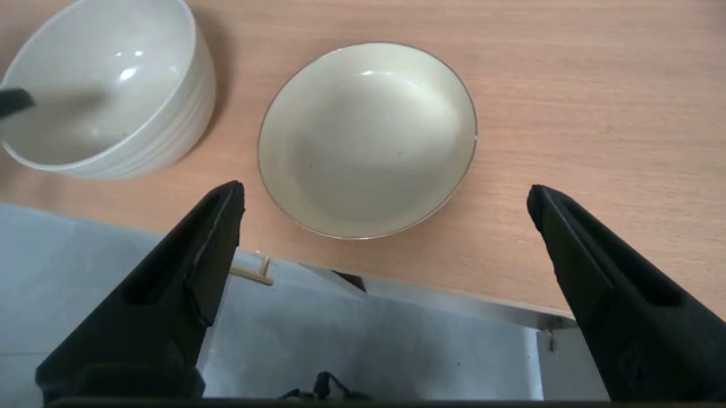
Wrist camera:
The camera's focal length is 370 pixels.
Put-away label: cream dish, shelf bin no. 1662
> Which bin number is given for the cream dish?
The cream dish goes in bin no. 1662.
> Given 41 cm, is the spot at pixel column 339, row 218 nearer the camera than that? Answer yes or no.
yes
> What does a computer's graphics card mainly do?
It produces the images that are shown on the screen.
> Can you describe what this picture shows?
A black two-fingered gripper is over the edge of a wood-coloured table holding a deep white bowl and a shallow cream dish, with a grey surface below.
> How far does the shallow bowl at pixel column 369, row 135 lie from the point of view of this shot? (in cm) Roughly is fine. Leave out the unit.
25
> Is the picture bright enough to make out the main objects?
Yes, the lighting is soft and the main objects are easy to make out.
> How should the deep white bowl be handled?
Gently, with a steady grip
